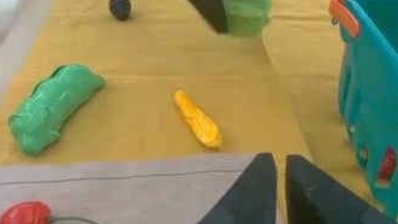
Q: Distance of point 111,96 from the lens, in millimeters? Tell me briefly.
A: Somewhere near 318 millimetres.
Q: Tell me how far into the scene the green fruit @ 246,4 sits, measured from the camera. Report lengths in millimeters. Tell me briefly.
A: Approximately 331 millimetres.
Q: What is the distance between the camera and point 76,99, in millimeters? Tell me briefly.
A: I'd estimate 296 millimetres.
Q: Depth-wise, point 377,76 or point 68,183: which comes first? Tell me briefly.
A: Point 377,76 is closer.
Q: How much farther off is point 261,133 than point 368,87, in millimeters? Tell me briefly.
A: Point 261,133 is 70 millimetres farther back.
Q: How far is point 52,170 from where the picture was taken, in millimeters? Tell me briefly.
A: It's 258 millimetres away.
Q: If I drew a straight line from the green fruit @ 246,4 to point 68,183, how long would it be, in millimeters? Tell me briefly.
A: 199 millimetres or so.
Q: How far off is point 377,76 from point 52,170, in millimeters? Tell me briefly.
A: ~203 millimetres
